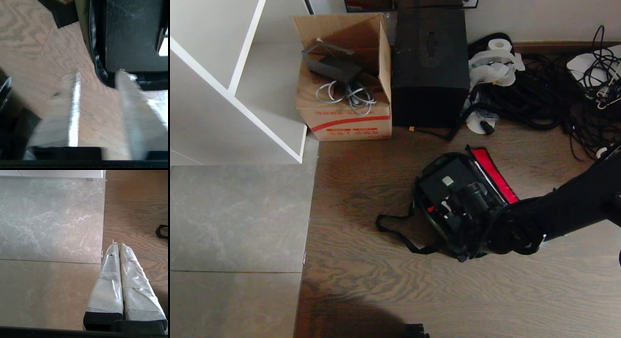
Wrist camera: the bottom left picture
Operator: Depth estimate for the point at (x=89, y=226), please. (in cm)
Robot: The point at (x=89, y=226) sits about 72.5 centimetres away.
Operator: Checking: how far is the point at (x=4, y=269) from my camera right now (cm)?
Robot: Roughly 74.0 centimetres.
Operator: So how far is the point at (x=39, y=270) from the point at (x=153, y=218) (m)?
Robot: 0.584 metres
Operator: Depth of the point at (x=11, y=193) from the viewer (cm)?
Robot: Roughly 82.7 centimetres from the viewpoint.
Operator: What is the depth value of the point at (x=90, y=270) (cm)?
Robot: I'd estimate 67.5 centimetres.
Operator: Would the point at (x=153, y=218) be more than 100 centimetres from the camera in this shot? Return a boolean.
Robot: False
